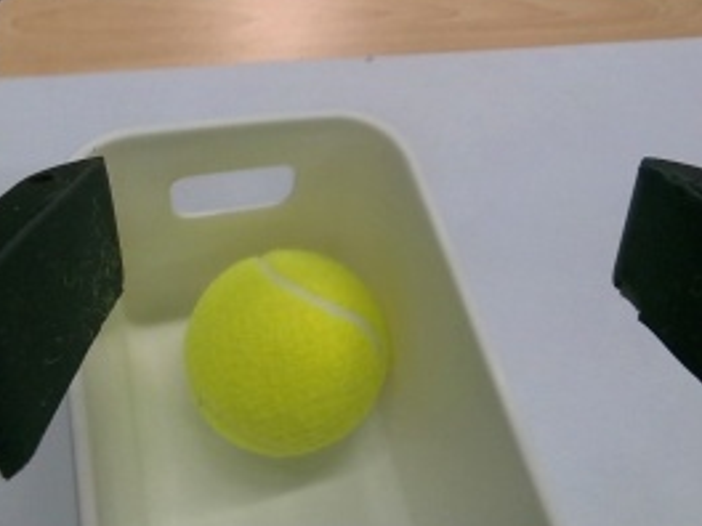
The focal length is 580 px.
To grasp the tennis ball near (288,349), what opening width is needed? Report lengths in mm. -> I'd put it at 64 millimetres.
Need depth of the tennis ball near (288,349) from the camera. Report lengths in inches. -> The depth is 6.8 inches.
